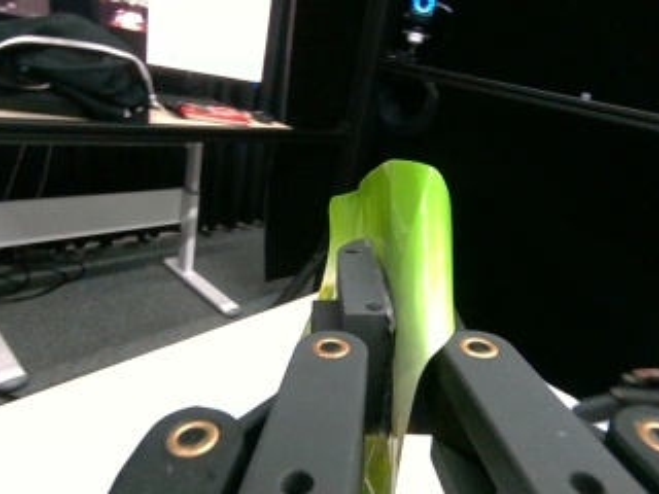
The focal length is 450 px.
Prompt: Quick one: depth of the point at (250, 210)? In m, please. Use a full sentence.
Response: From where the picture was taken, the point at (250, 210) is about 2.58 meters away.

Prompt: Determine the distance from the point at (178, 132) to the point at (614, 375). In m, please. Use a full sentence.
Response: As the crow flies, the point at (178, 132) to the point at (614, 375) is 1.34 meters.

Prompt: What depth would a depth sensor at the camera report for the point at (365, 40)? In m, please. Use a full sentence.
Response: The image puts the point at (365, 40) at a depth of 1.46 meters.

Prompt: Tell me how far into the scene the point at (106, 184) sits, measured from the camera. In m, please. Use a full sentence.
Response: In camera coordinates, the point at (106, 184) has a depth of 1.77 meters.

Prompt: Depth-wise, how much farther is the point at (344, 58) than the point at (614, 375)? In m, please. Use a full sentence.
Response: The distance from the camera to the point at (344, 58) minus the distance to the point at (614, 375) comes out to 0.27 meters.

Prompt: distance camera the point at (178, 132)
In m, please. Use a full sentence.
Response: The point at (178, 132) sits 1.13 meters from the camera.

Prompt: Distance of the point at (27, 178) from the lens? In m, please. Use a full sentence.
Response: The point at (27, 178) sits 1.58 meters from the camera.

